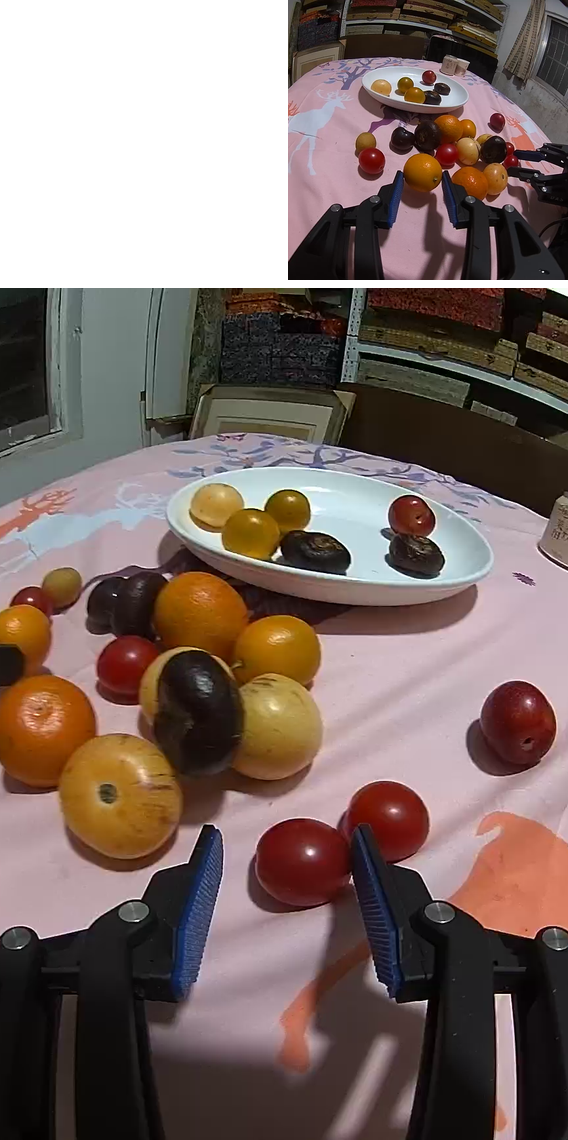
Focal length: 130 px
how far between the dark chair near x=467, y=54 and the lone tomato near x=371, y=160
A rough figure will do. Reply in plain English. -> Estimated: 1617mm.
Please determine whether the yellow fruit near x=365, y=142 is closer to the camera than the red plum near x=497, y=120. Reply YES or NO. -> YES
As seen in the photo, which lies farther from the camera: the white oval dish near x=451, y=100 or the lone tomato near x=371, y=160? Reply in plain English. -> It would be the white oval dish.
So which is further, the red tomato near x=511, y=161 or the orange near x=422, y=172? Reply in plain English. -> The red tomato, I'd say.
